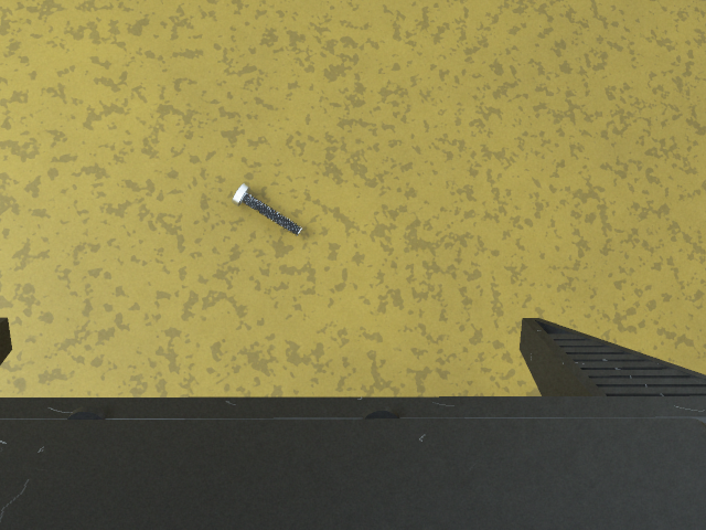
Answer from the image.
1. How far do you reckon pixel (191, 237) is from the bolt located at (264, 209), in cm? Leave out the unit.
2.5
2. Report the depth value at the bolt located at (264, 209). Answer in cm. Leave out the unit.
23.9
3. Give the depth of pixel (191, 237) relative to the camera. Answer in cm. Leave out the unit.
23.7
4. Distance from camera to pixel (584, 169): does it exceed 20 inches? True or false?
False
